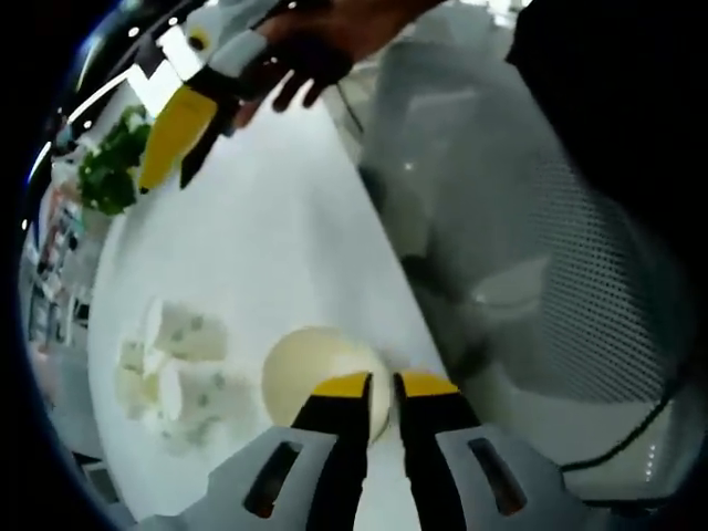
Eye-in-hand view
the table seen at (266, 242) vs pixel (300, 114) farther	pixel (300, 114)
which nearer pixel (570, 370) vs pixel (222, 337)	pixel (570, 370)
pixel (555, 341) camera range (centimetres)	11.6
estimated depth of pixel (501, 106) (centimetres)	10.7
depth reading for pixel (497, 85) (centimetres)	10.2
